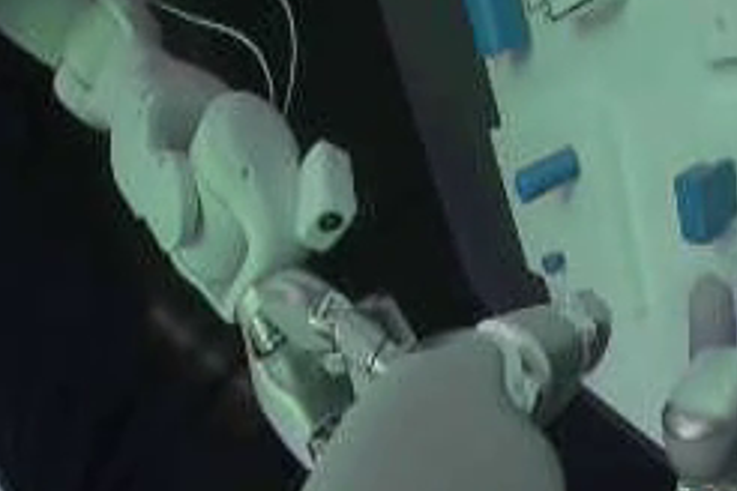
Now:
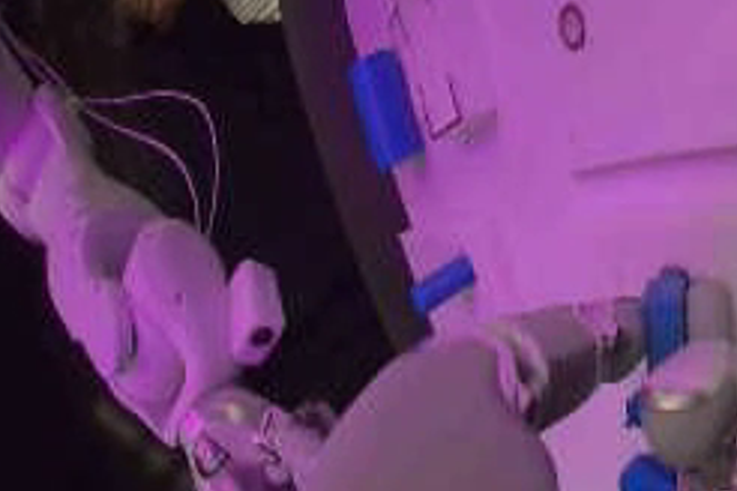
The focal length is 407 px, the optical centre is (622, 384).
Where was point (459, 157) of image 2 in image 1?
[575, 44]
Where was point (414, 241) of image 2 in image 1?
[506, 135]
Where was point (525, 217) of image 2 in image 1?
[651, 105]
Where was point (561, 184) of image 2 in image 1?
[701, 72]
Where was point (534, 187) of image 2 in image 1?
[667, 74]
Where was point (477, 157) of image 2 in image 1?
[599, 43]
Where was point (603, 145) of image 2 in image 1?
out of view
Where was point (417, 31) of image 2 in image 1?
out of view
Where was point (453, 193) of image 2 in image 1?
[563, 81]
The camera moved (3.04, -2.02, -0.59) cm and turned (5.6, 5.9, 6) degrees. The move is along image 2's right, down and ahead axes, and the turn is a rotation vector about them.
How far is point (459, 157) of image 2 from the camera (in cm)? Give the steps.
Same point in image 1: (575, 44)
Lens distortion: too large to triangulate
Depth ≈ 19.2 cm
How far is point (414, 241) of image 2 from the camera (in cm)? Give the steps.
Same point in image 1: (506, 135)
Lens distortion: too large to triangulate
Depth ≈ 26.9 cm
